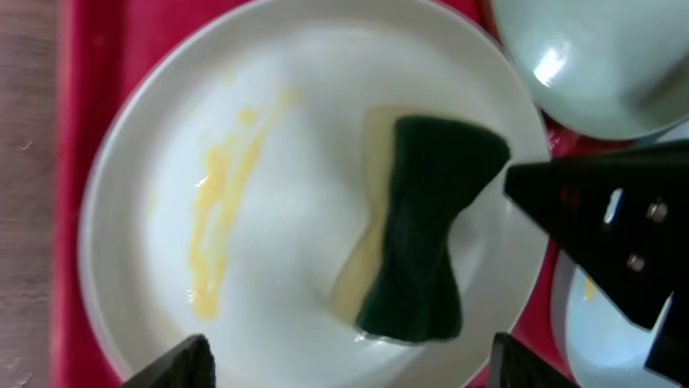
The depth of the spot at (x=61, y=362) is 145 millimetres.
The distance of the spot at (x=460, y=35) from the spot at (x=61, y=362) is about 186 millimetres.
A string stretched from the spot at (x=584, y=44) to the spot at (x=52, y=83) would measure 217 millimetres.
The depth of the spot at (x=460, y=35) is 158 millimetres.
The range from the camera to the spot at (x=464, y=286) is 206 millimetres.
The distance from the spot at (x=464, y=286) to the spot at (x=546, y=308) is 65 millimetres.
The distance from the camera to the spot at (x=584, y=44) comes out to 195 millimetres.
